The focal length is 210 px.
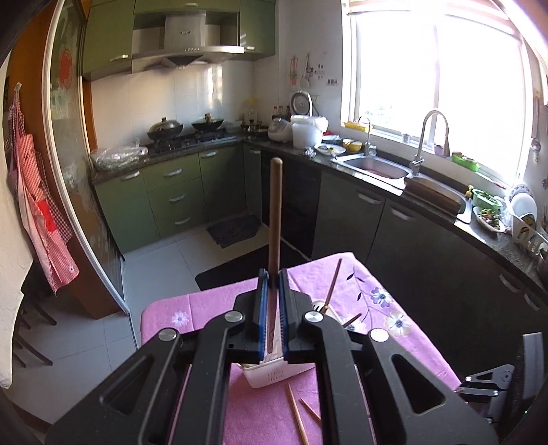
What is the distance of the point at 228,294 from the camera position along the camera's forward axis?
483 mm

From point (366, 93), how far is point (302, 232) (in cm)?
122.2

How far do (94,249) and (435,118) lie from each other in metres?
2.287

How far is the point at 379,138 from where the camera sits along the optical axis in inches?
49.58

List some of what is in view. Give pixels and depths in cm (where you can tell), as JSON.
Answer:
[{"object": "chopstick", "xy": [274, 219]}, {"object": "pink tablecloth", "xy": [417, 350], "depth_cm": 31.6}]

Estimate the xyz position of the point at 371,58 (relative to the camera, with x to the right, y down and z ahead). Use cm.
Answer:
(77.4, -128.8, 110.4)

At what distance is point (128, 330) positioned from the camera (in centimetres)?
100.2

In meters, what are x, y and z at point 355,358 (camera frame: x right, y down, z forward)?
(0.031, 0.049, 0.061)

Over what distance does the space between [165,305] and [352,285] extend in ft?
1.542

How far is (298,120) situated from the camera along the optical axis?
1.266 meters

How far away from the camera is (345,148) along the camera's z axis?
1.294 m

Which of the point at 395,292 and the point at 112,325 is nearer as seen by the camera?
the point at 395,292

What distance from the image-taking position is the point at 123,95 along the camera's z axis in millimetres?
1286

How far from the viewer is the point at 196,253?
1.683 metres

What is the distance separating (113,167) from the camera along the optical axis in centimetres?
120.9

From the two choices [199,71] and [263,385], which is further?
[199,71]

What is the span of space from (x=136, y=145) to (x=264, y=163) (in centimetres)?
109.7

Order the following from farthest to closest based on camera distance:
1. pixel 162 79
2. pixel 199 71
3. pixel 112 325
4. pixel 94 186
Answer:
1. pixel 199 71
2. pixel 162 79
3. pixel 94 186
4. pixel 112 325
